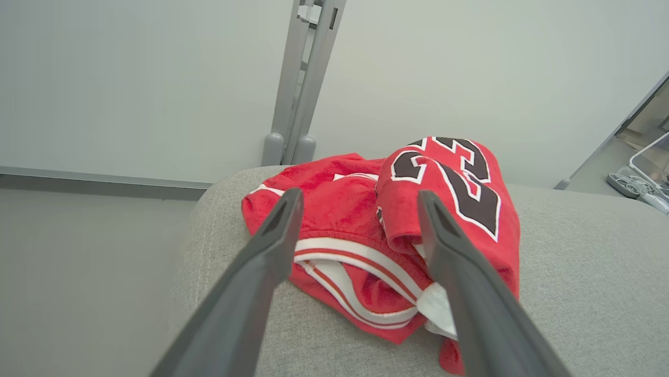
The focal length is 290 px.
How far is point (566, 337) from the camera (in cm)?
27.4
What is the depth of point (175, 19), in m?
0.481
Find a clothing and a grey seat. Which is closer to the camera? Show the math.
Clothing: at (361, 269), depth ~ 20.1 cm
Grey seat: at (624, 278), depth ~ 39.2 cm
Depths: 20.1 < 39.2
Answer: clothing
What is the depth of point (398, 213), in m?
0.168
